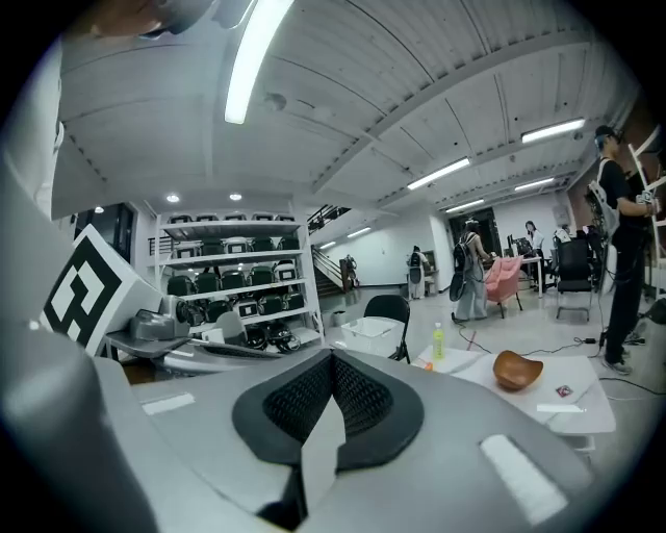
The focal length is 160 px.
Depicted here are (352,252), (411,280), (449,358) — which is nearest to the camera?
(449,358)

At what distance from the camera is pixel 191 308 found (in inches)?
57.64

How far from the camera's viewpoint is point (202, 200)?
2173 millimetres

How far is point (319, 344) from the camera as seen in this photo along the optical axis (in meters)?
2.294

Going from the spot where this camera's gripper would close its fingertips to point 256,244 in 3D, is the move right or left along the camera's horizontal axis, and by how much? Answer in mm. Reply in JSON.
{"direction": "left", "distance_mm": 1030}

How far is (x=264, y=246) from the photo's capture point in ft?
6.682

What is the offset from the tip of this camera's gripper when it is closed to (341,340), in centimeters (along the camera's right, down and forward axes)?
(13.4, 101.8, 221.6)

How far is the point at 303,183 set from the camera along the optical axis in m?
2.864

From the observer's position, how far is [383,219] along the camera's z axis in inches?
213.85

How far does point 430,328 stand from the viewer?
2101 millimetres

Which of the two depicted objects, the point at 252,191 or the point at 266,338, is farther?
the point at 252,191

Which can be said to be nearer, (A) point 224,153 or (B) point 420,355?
(B) point 420,355

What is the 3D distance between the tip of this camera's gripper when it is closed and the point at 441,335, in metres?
0.943

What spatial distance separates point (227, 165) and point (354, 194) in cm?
276.4

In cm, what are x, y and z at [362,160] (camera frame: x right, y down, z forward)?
(50.7, -193.7, 239.4)

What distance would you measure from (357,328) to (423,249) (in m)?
4.249

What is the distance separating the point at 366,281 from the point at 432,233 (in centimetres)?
306.4

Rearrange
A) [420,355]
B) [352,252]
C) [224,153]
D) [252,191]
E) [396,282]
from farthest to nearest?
[352,252], [396,282], [252,191], [224,153], [420,355]

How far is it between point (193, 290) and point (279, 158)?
7.291 feet

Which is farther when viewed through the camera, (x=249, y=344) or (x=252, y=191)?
(x=252, y=191)

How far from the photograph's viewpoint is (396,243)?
5.121 m

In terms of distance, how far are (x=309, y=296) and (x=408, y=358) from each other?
1924 millimetres

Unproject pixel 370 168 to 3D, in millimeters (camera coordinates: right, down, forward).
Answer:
(707, -1964, 2628)

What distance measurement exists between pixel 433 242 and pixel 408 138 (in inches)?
123.75

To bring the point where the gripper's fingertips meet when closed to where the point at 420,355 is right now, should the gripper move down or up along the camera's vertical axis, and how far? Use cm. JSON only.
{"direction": "down", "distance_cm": 47.7}

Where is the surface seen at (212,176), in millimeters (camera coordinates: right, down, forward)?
(-1913, -1512, 1906)

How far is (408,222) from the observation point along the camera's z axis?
4711 mm
